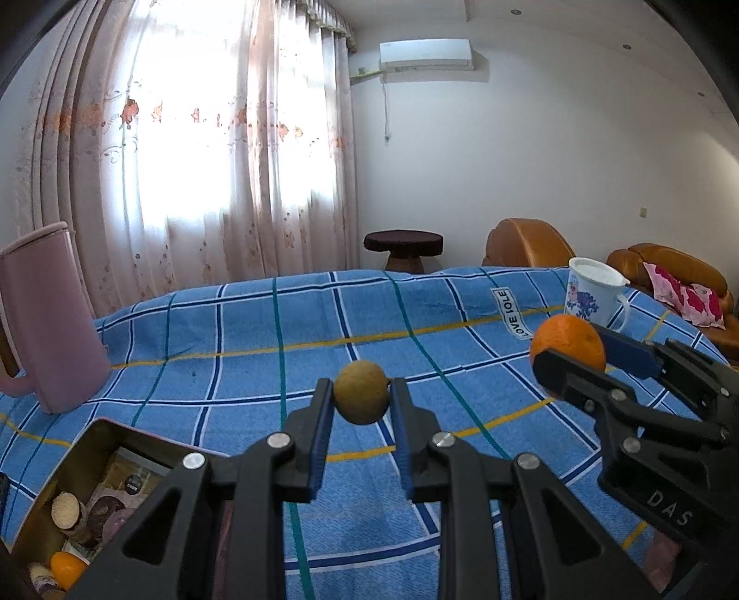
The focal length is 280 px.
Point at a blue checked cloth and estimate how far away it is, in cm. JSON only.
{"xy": [258, 323], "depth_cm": 33.0}
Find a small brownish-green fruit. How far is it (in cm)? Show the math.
Pixel: (361, 393)
Endpoints: (361, 360), (361, 425)
Size in pixels = 425 - 360 = 65 px
True size ≈ 2.7 cm
Depth = focal length × true size / size in pixels = 280 × 2.7 / 65 = 11.6 cm
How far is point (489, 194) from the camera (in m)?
2.064
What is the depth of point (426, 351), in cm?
31.0
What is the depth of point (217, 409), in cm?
23.0
